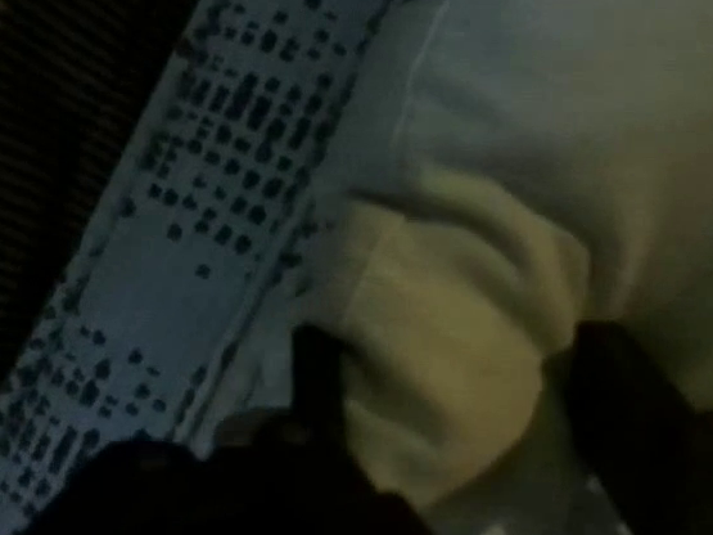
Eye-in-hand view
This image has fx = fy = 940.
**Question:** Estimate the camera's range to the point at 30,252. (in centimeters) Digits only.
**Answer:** 28.9

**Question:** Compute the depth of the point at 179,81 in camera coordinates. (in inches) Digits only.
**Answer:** 11.2

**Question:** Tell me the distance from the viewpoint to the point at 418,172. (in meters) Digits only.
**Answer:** 0.155

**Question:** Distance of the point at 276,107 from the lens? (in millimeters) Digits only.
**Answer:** 270

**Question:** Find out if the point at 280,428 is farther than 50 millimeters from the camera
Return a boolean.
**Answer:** True

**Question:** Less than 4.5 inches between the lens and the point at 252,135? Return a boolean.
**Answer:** False

